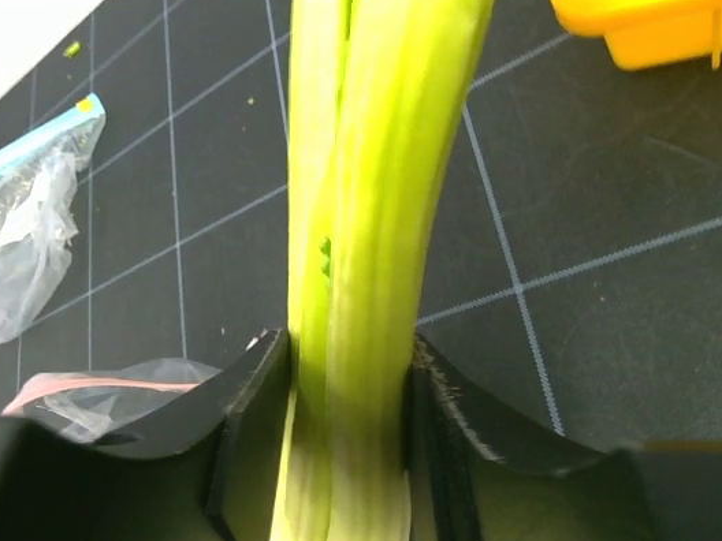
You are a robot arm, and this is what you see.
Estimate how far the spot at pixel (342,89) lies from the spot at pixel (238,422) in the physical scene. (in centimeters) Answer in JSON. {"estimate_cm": 6.2}
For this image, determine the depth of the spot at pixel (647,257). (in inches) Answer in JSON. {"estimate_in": 8.2}
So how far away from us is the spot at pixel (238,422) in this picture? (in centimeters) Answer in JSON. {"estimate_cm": 8.0}
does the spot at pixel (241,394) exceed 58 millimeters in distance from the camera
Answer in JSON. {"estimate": true}
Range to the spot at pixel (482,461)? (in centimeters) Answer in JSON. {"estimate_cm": 6.1}
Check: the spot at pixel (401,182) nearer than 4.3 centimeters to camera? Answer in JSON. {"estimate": false}
